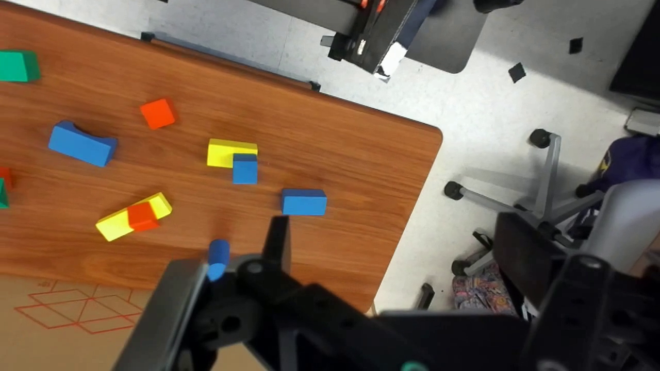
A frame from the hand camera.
Prompt: How wide should I open the fingers to get around the blue cube @ [303, 201]?
Options: 3.6 cm | 2.0 cm
Response: 3.6 cm

Prompt: How long would the blue cube @ [303, 201] be if I held it up to a ruler?
Options: 8.9 cm | 13.0 cm | 6.1 cm | 19.0 cm
Response: 6.1 cm

Prompt: Estimate the distance between the camera and the yellow bar @ [223, 148].
Options: 22.5 cm | 45.9 cm | 11.0 cm
Response: 45.9 cm

